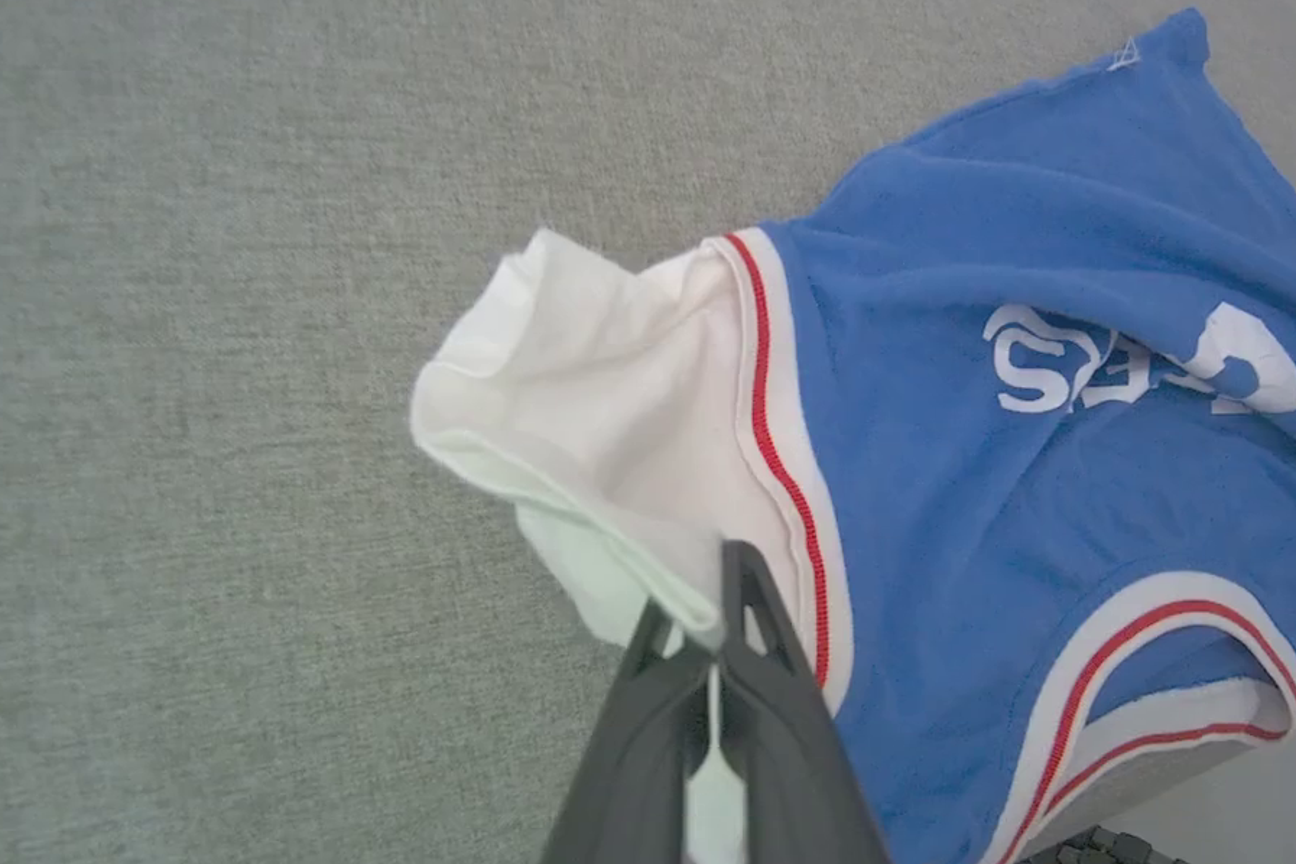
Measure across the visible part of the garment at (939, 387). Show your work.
True size ≈ 20.7 cm
Opposite edges: (848, 172), (1103, 770)
Size in pixels = √((1103 - 848)² + (770 - 172)²) = 650 px
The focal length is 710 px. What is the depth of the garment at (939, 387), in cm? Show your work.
Distance = focal length · true size / size in pixels = 710 · 20.7 / 650 = 22.6 cm
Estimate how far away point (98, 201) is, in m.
0.139
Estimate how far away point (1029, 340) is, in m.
0.219
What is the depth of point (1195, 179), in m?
0.278
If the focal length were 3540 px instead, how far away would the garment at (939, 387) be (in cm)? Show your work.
Distance = focal length · true size / size in pixels = 3540 · 20.7 / 650 = 112.7 cm
